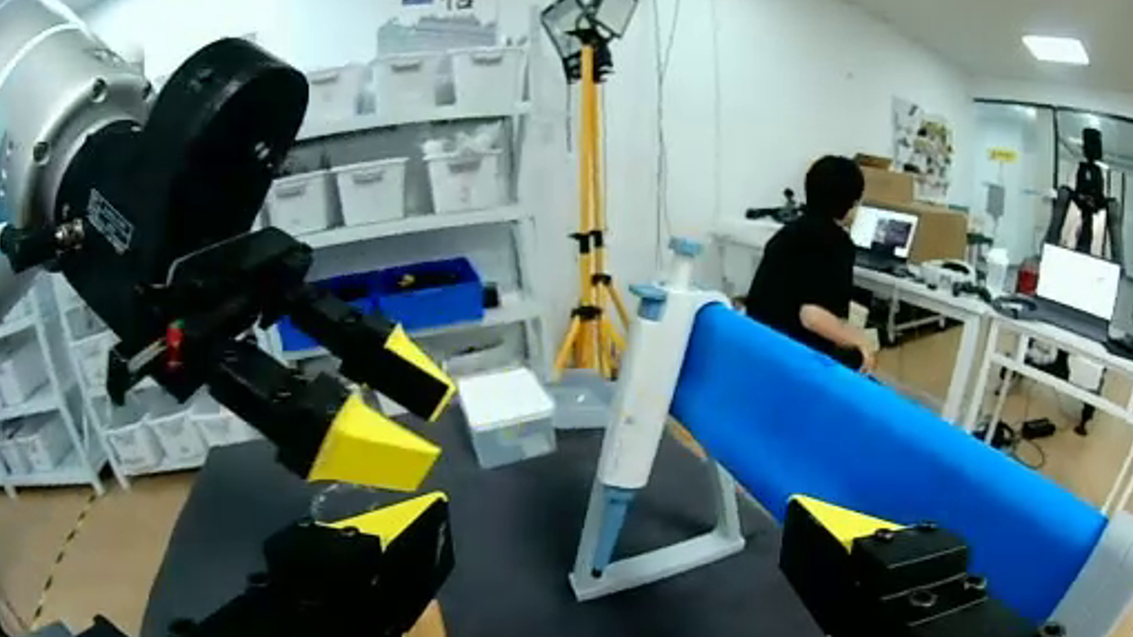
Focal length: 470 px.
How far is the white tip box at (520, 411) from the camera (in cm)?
56.7
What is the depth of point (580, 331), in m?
1.92
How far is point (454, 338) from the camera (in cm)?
212.7
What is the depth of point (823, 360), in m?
0.17
